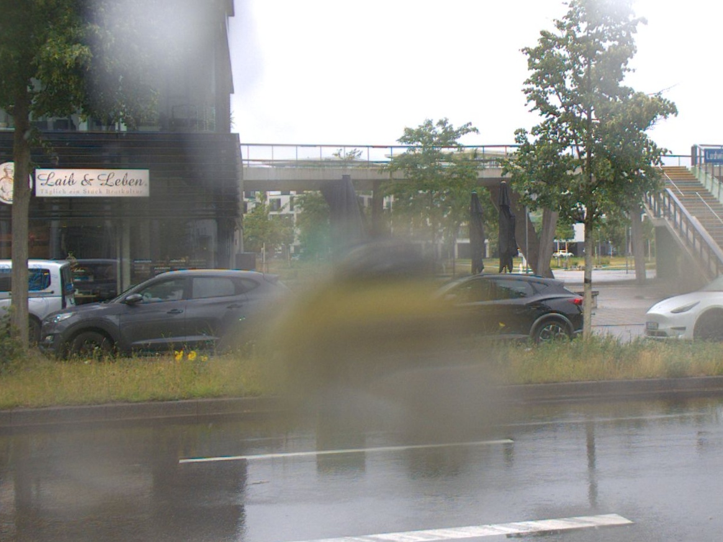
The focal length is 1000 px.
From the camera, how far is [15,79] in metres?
13.1

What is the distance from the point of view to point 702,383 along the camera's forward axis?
1287cm

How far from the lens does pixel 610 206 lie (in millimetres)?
14806

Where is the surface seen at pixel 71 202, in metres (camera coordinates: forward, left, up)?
(28.19, 7.91, 1.79)

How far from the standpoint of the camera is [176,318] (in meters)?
17.2

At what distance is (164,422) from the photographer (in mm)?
11732

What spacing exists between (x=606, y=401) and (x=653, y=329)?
371 centimetres

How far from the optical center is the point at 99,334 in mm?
17227

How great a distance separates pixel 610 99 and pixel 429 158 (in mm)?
30472

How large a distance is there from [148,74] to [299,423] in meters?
5.83

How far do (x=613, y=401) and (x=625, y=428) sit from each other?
30.7 inches

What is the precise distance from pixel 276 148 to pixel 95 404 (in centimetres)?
4173

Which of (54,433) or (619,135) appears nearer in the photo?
(54,433)

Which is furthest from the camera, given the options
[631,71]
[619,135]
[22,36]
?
[631,71]

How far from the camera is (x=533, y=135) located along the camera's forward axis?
52.7 feet

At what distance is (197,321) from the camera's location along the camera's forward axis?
1728 centimetres

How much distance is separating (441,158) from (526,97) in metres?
30.4

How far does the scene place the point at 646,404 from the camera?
12923 mm

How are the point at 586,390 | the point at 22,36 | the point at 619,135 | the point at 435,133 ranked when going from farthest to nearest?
1. the point at 435,133
2. the point at 619,135
3. the point at 22,36
4. the point at 586,390

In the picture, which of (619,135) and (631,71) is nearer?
(619,135)

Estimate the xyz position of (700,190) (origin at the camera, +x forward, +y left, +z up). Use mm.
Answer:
(48559, -16789, 3767)

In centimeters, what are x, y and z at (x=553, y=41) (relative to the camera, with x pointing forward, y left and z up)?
(1602, -310, 354)
